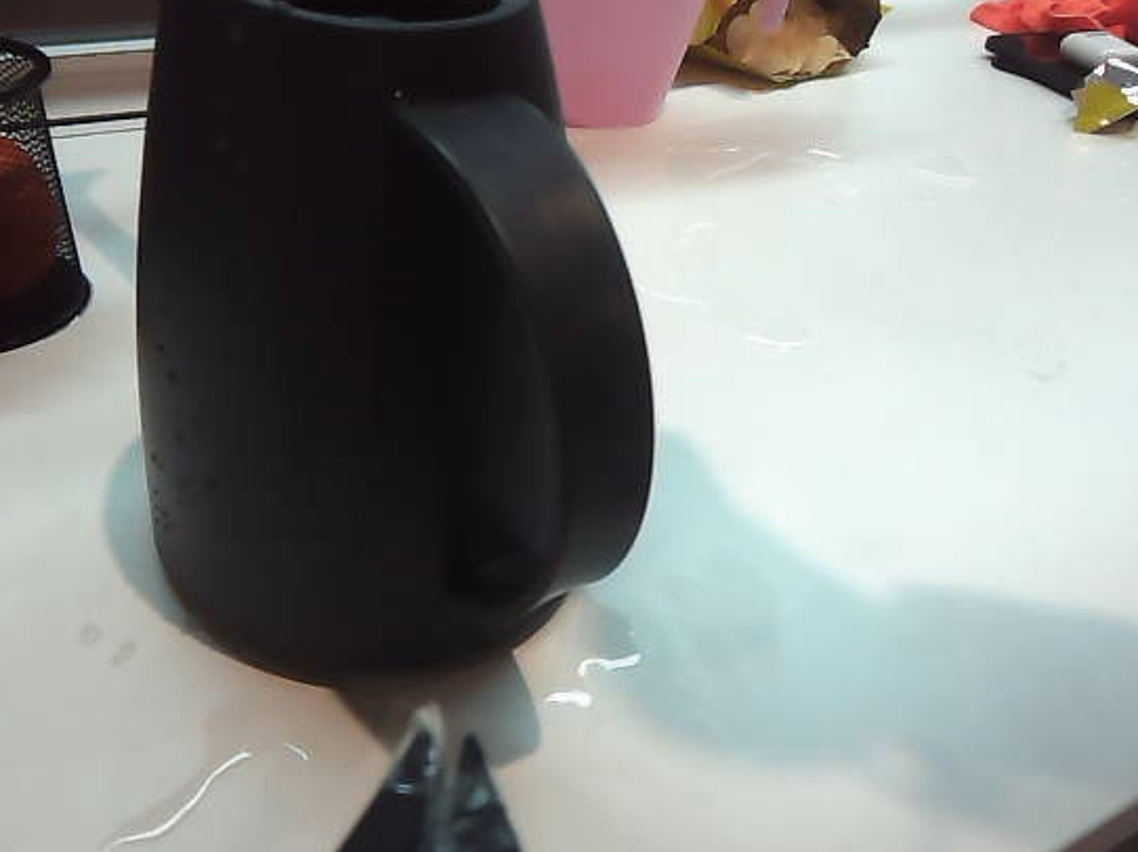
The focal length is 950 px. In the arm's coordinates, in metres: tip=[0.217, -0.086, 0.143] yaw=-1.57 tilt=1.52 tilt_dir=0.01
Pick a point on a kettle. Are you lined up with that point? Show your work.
Kettle: at (372, 288)
Where the gripper would land if lowered vertically: below the image
Gap right in the image ≈ -0.026 m
Gap up in the image ≈ 0.117 m
Image right, in the arm's axes = (cos(yaw), sin(yaw)) = (cos(-1.57), sin(-1.57)) = (0.001, -1.000)
Image up, in the arm's axes = (-sin(yaw), cos(yaw)) = (1.000, 0.001)
Move = gap right * image right + gap up * image up = -0.026 * (0.001, -1.000) + 0.117 * (1.000, 0.001) = (0.117, 0.026) m
New position = tip + move = (0.217, -0.086) + (0.117, 0.026) = (0.334, -0.060) m
Distance to move = sqrt(0.117^2 + 0.026^2) = 0.120 m
Lined up (within 0.02 m)? 0.120 >= 0.02, so no
